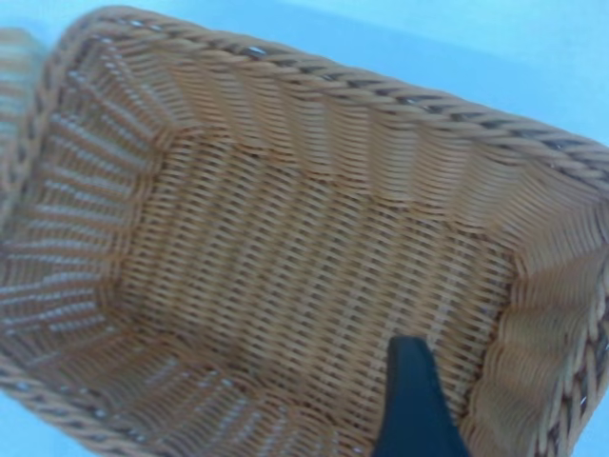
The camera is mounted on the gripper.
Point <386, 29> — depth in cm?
35.4 cm
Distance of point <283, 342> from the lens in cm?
33.9 cm
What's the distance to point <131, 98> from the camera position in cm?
32.8 cm
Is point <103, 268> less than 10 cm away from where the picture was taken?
no
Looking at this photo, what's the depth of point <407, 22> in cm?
35.1 cm
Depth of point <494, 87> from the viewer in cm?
33.1 cm
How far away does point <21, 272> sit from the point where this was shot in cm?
31.0 cm
